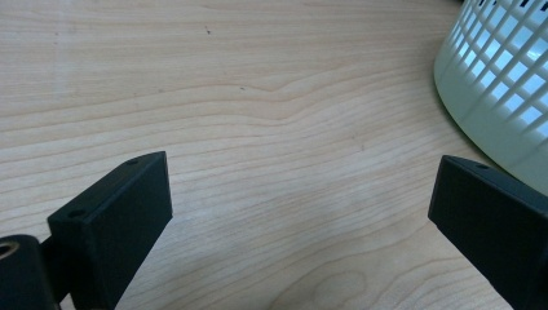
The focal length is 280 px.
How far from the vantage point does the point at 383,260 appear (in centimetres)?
12.4

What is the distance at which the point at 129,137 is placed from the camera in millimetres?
145

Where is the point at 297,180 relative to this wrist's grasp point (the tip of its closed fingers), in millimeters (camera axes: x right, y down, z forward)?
(2, 6, 31)

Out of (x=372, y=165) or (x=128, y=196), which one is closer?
(x=128, y=196)

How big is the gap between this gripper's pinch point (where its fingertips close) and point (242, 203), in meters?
0.036

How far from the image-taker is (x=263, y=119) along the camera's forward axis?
0.540 feet

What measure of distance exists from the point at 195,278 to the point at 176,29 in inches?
6.94

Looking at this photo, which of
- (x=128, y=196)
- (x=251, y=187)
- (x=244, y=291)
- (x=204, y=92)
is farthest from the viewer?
(x=204, y=92)

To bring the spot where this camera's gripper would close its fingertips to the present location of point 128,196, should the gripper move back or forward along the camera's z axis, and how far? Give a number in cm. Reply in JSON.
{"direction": "back", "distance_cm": 4.3}

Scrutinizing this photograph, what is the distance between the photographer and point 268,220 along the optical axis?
12.9cm

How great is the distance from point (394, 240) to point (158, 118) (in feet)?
0.450

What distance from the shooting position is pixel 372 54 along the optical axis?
221 mm

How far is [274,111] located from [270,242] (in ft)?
0.262

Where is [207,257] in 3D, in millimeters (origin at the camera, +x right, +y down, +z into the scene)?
(-27, 43, 115)

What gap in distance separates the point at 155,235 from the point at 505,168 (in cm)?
18.7

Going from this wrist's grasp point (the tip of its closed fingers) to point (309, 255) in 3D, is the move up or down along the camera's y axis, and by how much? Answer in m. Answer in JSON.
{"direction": "down", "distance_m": 0.037}

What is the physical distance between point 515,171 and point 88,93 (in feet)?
0.806

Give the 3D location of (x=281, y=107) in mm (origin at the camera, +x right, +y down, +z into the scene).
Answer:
(5, -29, 172)

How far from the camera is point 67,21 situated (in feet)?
0.641

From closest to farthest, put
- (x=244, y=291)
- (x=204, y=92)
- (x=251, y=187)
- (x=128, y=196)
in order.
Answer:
(x=128, y=196) → (x=244, y=291) → (x=251, y=187) → (x=204, y=92)

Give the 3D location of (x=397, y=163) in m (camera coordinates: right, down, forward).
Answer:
(0.071, 0.005, 0.159)

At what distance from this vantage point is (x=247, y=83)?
0.182 metres

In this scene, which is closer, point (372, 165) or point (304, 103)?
point (372, 165)

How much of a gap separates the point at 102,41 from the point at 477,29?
23.5 centimetres

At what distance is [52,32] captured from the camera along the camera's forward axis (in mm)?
186

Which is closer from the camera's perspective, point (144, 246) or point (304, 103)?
point (144, 246)

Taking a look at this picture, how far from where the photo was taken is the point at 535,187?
15.1cm
